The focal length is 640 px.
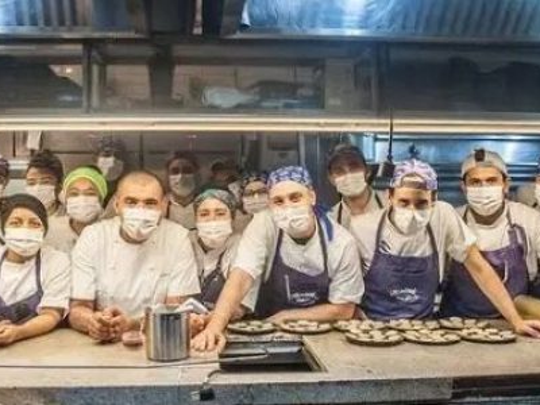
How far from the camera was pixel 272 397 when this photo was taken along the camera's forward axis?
2221mm

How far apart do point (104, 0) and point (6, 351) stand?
182cm

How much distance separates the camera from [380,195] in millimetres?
3809

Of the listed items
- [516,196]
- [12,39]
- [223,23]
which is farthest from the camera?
[516,196]

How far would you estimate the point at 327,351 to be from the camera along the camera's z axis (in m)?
2.60

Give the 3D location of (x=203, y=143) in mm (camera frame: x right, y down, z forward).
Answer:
(-478, -420, 4567)

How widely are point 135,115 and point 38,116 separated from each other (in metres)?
0.50

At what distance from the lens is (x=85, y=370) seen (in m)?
2.33

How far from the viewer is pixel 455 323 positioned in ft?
9.99

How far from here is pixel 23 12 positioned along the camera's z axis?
3229 millimetres

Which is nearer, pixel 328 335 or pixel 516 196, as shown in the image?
pixel 328 335

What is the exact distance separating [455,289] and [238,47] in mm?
2047

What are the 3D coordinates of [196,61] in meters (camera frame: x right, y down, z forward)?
(-0.49, -0.93, 4.22)

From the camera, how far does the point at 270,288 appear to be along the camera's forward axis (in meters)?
3.28

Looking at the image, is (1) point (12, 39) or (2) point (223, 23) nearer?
(2) point (223, 23)

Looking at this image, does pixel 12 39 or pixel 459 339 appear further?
pixel 12 39

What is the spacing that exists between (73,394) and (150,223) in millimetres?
1048

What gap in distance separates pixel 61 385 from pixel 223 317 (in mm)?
849

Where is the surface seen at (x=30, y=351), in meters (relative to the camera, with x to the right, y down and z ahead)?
(-0.98, 0.61, 2.60)

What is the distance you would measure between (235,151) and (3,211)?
6.29ft

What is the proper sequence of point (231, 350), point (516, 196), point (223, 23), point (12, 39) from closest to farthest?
point (231, 350) → point (223, 23) → point (12, 39) → point (516, 196)

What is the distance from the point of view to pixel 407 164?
3.18 metres

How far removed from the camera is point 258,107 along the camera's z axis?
3.54 metres
